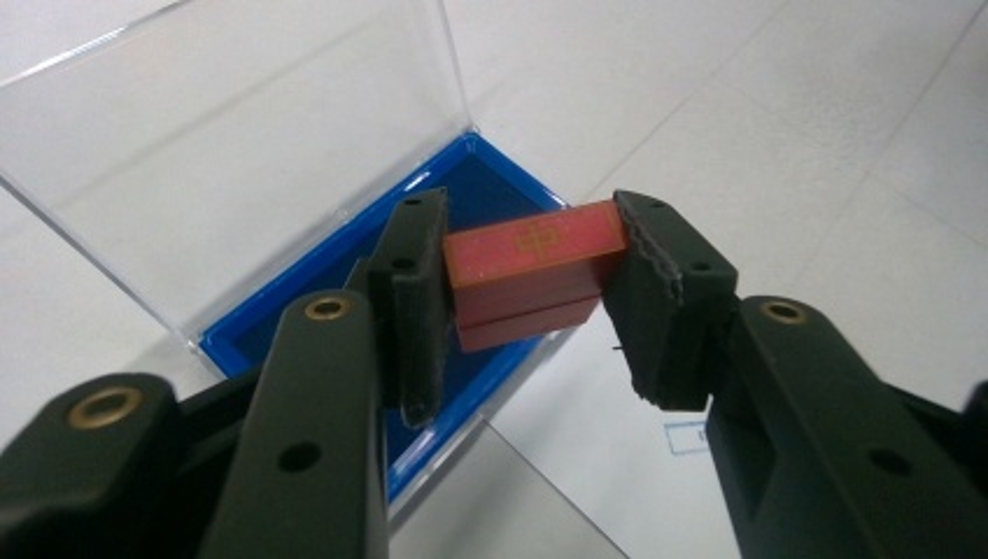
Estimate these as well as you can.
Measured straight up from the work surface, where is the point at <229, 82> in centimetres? 4.6
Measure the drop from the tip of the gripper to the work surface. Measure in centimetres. 8.6
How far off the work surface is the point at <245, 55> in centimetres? 4.9
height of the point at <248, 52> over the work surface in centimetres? 4.9
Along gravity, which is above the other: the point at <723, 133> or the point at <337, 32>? point at <337, 32>
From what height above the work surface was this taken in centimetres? 17.9
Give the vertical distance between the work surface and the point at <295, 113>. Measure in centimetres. 2.0
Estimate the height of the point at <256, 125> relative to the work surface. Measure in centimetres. 2.6
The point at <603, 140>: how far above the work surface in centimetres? 0.0
